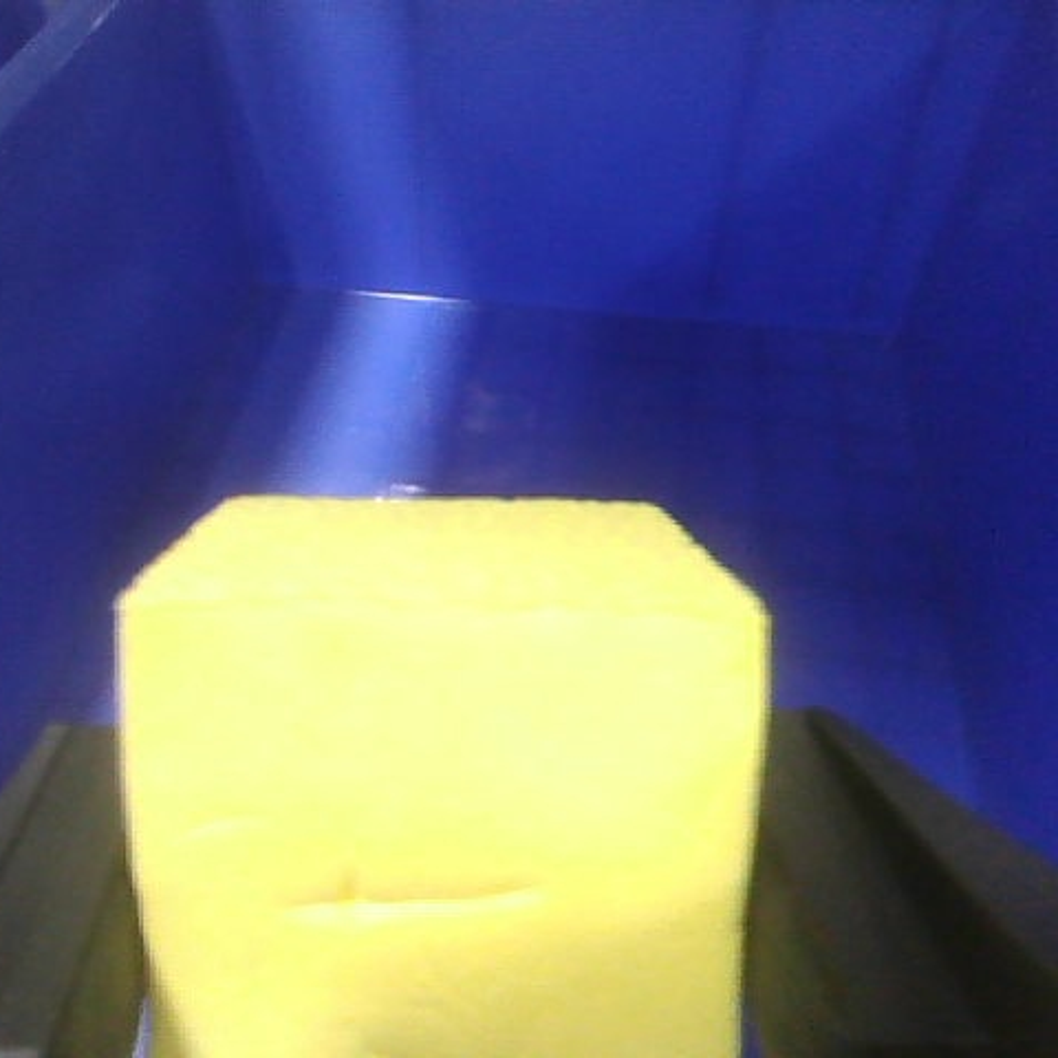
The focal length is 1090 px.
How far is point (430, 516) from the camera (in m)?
0.103
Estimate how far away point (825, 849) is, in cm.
8.7
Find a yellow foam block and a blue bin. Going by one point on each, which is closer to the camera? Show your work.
Yellow foam block: pixel (441, 739), depth ≈ 8.4 cm
Blue bin: pixel (774, 270), depth ≈ 49.1 cm
Comparison: 8.4 < 49.1
Closer: yellow foam block
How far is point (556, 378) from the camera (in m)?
0.490
